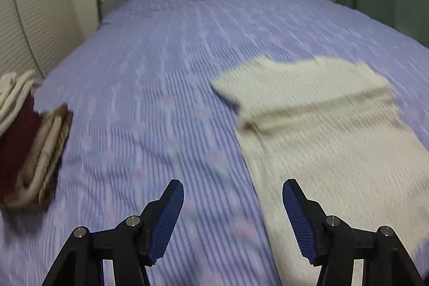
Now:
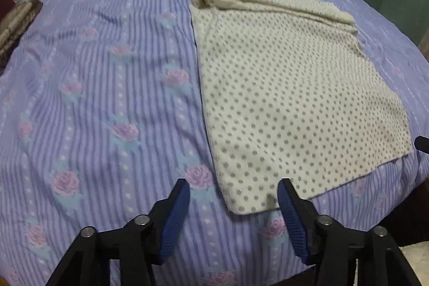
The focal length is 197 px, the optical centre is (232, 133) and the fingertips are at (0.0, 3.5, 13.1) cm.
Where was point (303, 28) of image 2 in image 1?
[347, 124]
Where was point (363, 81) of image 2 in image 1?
[407, 166]
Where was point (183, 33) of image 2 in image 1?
[240, 178]
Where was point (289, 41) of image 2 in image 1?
[338, 154]
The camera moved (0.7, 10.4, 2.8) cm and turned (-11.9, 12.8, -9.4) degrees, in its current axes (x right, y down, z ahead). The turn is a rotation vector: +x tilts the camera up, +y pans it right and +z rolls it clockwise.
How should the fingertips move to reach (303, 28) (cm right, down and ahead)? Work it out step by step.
In image 1: (347, 124)
Lens distortion: too large to triangulate
Depth ~ 22.9 cm
Right of the camera ~ 9.7 cm
Down from the camera ~ -14.4 cm
From the fingertips = (right, down, depth) - fingertips = (9.7, -14.4, 22.9) - (0.0, 3.5, 13.1) = (9.7, -17.9, 9.8) cm
Is that point where the fingertips would close? no
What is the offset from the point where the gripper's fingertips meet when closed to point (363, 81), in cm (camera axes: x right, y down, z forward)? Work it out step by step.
In image 1: (407, 166)
Lens distortion: too large to triangulate
Depth ~ 21.3 cm
Right of the camera ~ 17.4 cm
Down from the camera ~ -6.8 cm
From the fingertips = (right, down, depth) - fingertips = (17.4, -6.8, 21.3) - (0.0, 3.5, 13.1) = (17.4, -10.3, 8.2) cm
Is that point where the fingertips would close? no
